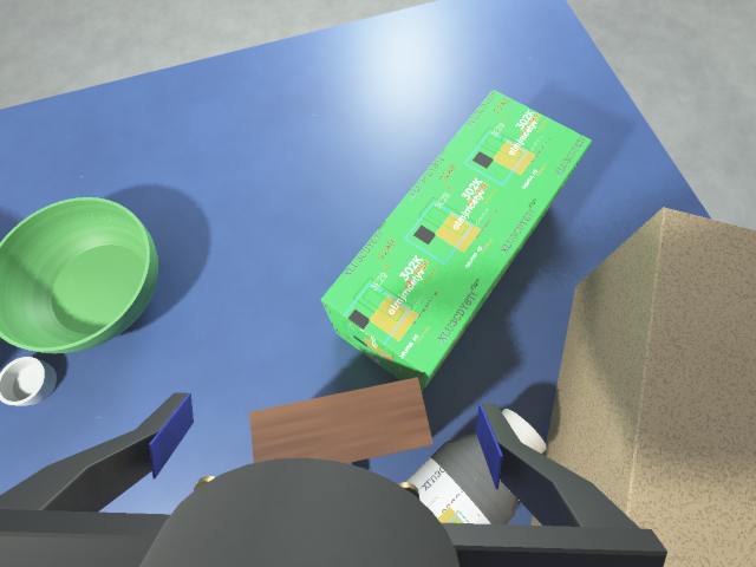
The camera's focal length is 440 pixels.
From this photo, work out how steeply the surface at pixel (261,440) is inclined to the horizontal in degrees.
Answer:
About 0°.
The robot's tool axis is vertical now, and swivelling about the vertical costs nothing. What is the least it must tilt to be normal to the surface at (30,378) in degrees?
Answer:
About 0°.
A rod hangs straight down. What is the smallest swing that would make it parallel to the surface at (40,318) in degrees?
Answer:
About 44°.
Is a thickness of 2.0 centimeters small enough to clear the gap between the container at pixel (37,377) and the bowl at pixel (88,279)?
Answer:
No.
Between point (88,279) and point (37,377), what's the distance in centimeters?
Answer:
About 7.1 centimeters.
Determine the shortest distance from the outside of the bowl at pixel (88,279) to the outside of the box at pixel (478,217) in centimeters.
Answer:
About 11.9 centimeters.
